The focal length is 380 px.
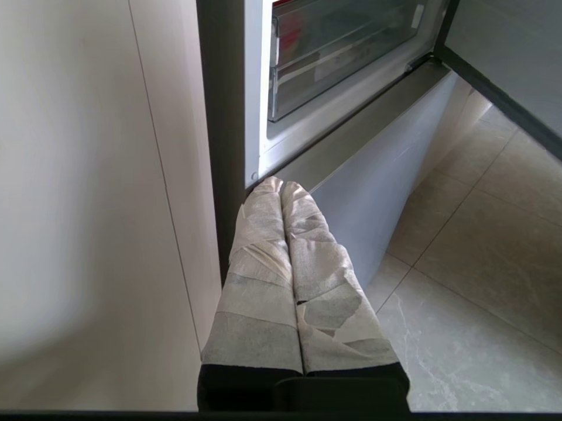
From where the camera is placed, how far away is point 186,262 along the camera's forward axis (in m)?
0.487

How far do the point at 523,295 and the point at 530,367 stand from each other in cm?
26.1

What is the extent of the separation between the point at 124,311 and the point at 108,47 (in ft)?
0.967

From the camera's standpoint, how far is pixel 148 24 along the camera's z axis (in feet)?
0.925

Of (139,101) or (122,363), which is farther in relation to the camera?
(122,363)

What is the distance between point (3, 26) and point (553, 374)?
1465mm

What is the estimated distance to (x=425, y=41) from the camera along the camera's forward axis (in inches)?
30.46

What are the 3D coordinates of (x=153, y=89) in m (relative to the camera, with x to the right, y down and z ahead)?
(-0.109, -0.103, 0.316)

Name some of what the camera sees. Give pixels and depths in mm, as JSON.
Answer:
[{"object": "fridge drawer", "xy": [339, 76], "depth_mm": 586}]

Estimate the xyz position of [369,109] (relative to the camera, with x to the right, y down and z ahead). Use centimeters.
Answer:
(14.5, -17.1, 66.0)

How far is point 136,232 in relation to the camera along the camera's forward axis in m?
0.380

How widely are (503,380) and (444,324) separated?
20.5 cm

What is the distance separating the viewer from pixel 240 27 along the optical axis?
347 mm

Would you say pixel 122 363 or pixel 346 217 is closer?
pixel 122 363

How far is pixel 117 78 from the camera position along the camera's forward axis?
28.1 cm

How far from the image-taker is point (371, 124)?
2.066ft

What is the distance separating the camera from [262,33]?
0.374 meters

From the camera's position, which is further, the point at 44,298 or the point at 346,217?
the point at 346,217
